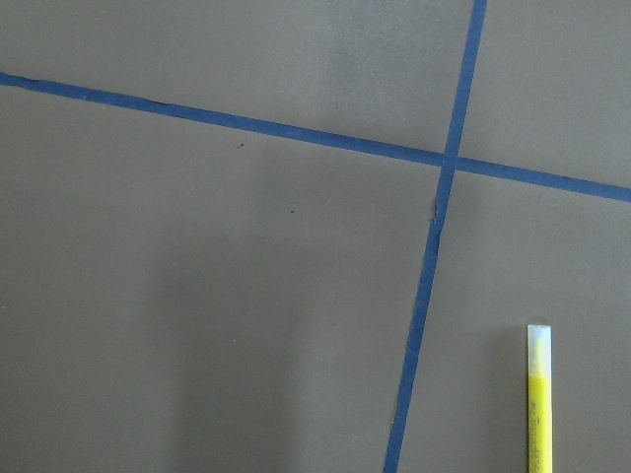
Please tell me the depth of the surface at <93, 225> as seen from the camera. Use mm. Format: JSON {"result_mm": 355}
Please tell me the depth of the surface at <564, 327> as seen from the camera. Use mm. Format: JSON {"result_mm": 340}
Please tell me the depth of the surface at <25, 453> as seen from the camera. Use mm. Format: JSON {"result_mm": 349}
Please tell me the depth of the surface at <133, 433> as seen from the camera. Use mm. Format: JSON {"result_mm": 347}
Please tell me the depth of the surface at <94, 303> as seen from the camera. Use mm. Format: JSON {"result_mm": 352}
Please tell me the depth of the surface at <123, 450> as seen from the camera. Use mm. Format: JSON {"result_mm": 346}
